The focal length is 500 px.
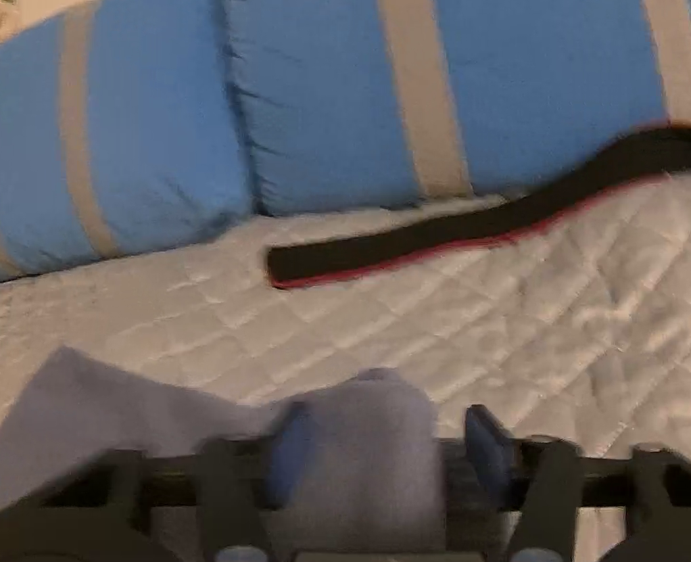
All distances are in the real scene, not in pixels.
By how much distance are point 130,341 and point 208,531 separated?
351 millimetres

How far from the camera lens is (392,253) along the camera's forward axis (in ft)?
1.233

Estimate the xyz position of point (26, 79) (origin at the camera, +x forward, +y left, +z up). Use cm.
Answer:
(50.0, 40.6, 25.3)

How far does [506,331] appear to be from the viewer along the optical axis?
0.280 metres

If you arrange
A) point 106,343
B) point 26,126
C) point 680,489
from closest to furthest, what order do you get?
point 680,489
point 106,343
point 26,126

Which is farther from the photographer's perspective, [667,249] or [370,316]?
[370,316]

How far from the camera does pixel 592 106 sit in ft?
1.137

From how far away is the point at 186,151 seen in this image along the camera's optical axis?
480 mm

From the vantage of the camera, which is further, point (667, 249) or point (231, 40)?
point (231, 40)

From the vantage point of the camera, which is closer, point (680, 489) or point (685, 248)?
point (680, 489)

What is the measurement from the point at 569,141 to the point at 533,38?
0.290 feet

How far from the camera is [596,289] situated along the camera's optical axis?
0.273m

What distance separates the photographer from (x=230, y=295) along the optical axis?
40.3 centimetres

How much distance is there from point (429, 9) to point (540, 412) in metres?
0.324

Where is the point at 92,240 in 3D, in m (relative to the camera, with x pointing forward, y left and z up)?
(0.547, 0.305, 0.050)

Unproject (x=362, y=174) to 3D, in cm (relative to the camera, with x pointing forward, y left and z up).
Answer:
(43.6, -1.4, 9.4)

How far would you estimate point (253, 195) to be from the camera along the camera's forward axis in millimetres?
508

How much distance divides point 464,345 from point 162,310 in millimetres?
257

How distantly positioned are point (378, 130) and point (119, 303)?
0.293m

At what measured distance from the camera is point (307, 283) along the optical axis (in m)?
0.386

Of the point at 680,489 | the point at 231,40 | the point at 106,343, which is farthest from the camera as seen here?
the point at 231,40

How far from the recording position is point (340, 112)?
42.0 cm

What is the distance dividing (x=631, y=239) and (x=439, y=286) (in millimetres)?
134
